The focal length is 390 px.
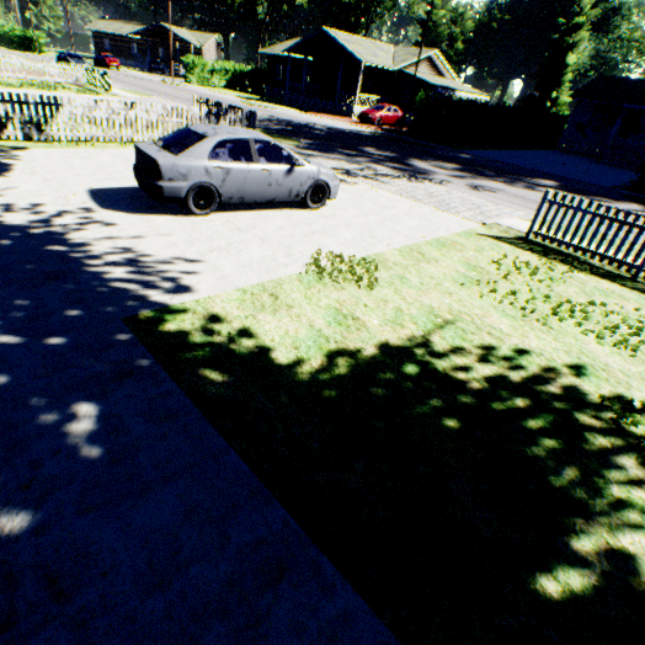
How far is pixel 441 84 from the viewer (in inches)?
1527

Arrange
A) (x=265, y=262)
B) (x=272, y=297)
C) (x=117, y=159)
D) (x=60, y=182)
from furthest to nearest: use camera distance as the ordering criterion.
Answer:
(x=117, y=159)
(x=60, y=182)
(x=265, y=262)
(x=272, y=297)

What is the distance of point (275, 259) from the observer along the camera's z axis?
23.5 feet

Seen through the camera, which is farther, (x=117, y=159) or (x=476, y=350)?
(x=117, y=159)

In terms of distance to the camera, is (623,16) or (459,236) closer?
(459,236)

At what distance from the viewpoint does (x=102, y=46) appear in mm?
70208

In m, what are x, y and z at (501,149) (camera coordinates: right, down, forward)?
(14.43, -13.98, 32.94)

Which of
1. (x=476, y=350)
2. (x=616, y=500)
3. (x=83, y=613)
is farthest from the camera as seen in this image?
(x=476, y=350)

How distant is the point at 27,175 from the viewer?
9144mm

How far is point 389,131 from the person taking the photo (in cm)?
3290

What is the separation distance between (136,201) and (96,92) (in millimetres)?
23973

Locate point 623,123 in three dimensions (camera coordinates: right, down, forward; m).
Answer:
(26.53, -17.55, 36.51)

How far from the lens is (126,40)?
69.5 meters

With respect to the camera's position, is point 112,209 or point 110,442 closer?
point 110,442

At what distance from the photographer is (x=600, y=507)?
3.57 m

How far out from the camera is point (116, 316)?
4.86m

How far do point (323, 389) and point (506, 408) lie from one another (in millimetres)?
2117

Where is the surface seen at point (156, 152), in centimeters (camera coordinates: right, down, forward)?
(-333, -342, 787)

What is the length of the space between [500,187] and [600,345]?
12.8 meters

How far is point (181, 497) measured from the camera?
2.97m

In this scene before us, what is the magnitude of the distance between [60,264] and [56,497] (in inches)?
165

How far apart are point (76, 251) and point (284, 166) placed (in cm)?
490

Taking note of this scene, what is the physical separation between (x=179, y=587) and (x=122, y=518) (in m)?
0.67
